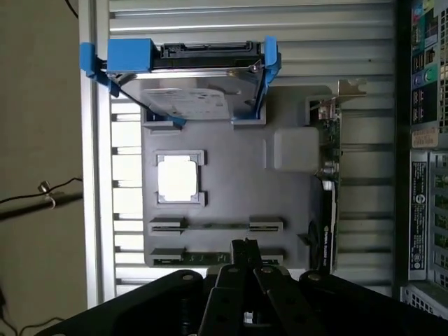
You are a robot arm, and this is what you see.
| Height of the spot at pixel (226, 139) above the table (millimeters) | 0 |
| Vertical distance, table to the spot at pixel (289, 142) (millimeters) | 137 |
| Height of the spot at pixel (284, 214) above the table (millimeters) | 0 |
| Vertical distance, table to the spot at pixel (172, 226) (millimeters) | 20 |
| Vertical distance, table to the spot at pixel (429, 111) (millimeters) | 34 |
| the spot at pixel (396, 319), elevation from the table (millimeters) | 234 |
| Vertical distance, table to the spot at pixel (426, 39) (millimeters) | 31 |
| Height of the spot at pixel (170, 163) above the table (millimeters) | 16 |
